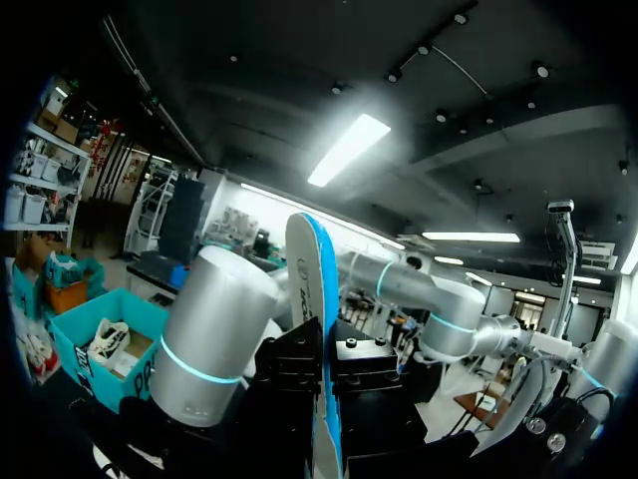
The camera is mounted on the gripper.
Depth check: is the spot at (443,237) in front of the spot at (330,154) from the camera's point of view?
no
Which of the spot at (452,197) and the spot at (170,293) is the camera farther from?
the spot at (452,197)
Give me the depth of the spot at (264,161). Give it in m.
4.02 metres
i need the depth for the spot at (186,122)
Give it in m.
2.69 metres
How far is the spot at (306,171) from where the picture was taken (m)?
3.95 metres
